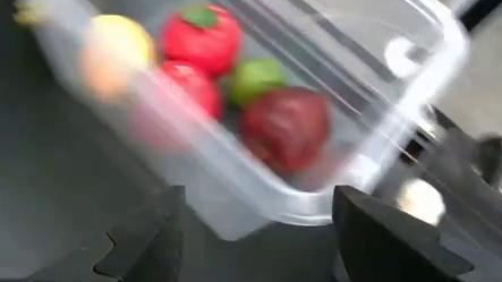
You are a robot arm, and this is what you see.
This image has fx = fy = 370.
Q: State whether the dark red apple at (284, 118) appears left or right of the gripper.
A: right
Q: I need to center on the yellow lemon at (118, 50). Shift left or right?
A: left
Q: What is the depth gap between the gripper fingertips and the yellow lemon at (118, 50), along the approach direction only in centimetres?
A: 7.6 cm
Q: Would the hand remain short of the dark red apple at (284, 118) following a 32 cm forward move along its axis? Yes or no?
A: no
Q: Tell me whether the yellow lemon at (118, 50) is above or below the gripper axis in the wrist view, and how far. Answer in centimetres.
A: up by 3.6 cm
